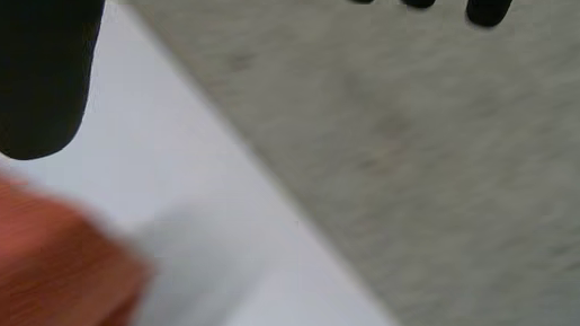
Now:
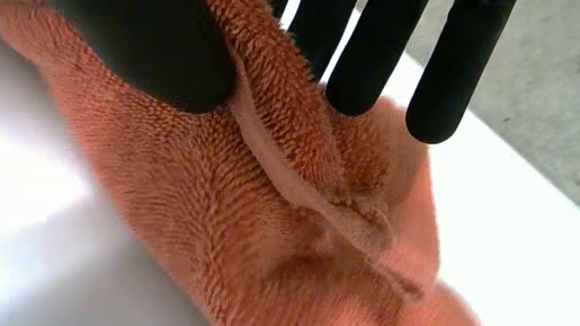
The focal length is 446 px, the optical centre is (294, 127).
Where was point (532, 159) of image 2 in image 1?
[324, 234]
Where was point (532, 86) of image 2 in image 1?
[328, 172]
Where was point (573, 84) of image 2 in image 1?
[358, 175]
